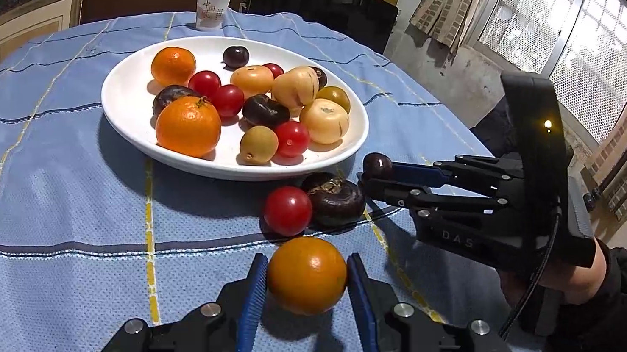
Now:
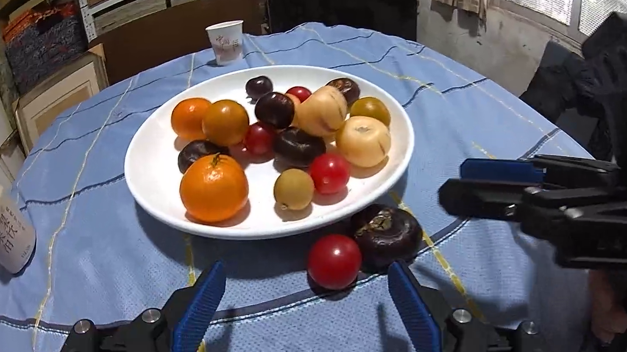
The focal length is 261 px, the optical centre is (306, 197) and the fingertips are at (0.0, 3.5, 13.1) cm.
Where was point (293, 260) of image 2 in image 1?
[249, 205]
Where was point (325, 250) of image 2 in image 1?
[282, 198]
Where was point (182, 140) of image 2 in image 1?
[158, 84]
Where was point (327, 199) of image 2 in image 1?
[285, 160]
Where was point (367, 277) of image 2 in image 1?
[312, 233]
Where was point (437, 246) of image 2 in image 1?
[375, 221]
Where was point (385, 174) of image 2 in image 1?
[338, 151]
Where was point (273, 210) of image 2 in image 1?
[235, 160]
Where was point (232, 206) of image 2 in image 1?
[204, 147]
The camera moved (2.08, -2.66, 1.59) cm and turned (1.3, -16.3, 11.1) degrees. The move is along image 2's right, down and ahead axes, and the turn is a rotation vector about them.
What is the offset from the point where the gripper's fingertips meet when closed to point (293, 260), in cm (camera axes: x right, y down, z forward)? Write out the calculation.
Same point in image 1: (249, 205)
Lens distortion: small
Without the rotation = (249, 205) rotated by (-1.3, 16.3, -11.1) degrees = (327, 214)
Shift in y = 214 - 260 = -46 px
Pixels from centre = 214 - 197 = 17 px
Depth = (focal length · move down - pixels from centre · move ahead) / shift = (261 · (-2.66) - 17 · 1.59) / (-46) = (-694.26 - 27.03) / (-46) = -721.29 / (-46) = 15.7 cm
Right of the camera = (x - centre x) · depth / focal length = (293 - 306) · 15.7 / 261 = -0.8 cm
Down from the camera = (y - centre y) · depth / focal length = (260 - 197) · 15.7 / 261 = 3.8 cm
Offset = (right, down, depth) - fingertips = (-0.8, 3.8, 15.7) - (0.0, 3.5, 13.1) = (-0.8, 0.3, 2.6) cm
Between the fingers? no
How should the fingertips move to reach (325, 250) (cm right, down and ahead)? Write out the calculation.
Same point in image 1: (282, 198)
Lens distortion: small
Without the rotation = (282, 198) rotated by (-1.3, 16.3, -11.1) degrees = (358, 201)
Shift in y = 201 - 250 = -49 px
Pixels from centre = 201 - 197 = 4 px
Depth = (focal length · move down - pixels from centre · move ahead) / shift = (261 · (-2.66) - 4 · 1.59) / (-49) = (-694.26 - 6.36) / (-49) = -700.62 / (-49) = 14.3 cm
Right of the camera = (x - centre x) · depth / focal length = (325 - 306) · 14.3 / 261 = 1.0 cm
Down from the camera = (y - centre y) · depth / focal length = (250 - 197) · 14.3 / 261 = 2.9 cm
Offset = (right, down, depth) - fingertips = (1.0, 2.9, 14.3) - (0.0, 3.5, 13.1) = (1.0, -0.6, 1.2) cm
Between the fingers? maybe
